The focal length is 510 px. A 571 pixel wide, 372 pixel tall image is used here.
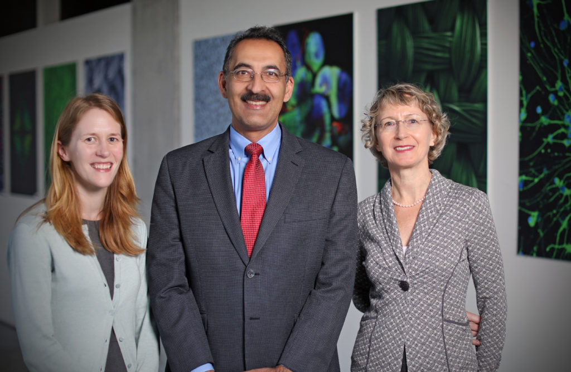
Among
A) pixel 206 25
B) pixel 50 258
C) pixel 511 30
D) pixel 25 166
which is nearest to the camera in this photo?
pixel 50 258

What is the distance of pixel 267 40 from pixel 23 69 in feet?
19.0

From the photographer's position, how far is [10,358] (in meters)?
5.27

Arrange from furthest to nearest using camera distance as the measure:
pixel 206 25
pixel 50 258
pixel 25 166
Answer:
pixel 25 166 > pixel 206 25 > pixel 50 258

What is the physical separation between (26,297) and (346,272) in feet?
3.58

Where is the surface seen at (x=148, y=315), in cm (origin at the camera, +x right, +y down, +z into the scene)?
(-52, 49, 192)

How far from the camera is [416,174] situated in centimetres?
199

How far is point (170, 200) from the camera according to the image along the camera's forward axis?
189cm

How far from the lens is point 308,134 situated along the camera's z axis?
3846 mm

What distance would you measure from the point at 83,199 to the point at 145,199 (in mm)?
3354

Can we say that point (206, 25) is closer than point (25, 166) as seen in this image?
Yes

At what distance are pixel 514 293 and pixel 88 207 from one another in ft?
7.57

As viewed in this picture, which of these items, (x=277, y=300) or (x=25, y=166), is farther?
(x=25, y=166)

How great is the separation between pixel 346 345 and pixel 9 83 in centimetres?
580

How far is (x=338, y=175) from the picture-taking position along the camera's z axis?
190cm

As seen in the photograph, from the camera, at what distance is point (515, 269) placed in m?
2.88

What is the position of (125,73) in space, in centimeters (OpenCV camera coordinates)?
(-171, -120, 545)

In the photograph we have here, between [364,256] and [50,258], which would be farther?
[364,256]

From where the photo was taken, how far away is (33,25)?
267 inches

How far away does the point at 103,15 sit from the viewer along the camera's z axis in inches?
221

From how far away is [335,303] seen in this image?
1841 millimetres

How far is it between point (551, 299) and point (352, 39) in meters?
2.03

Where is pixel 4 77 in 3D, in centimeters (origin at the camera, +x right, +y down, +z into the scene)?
(-381, -147, 694)
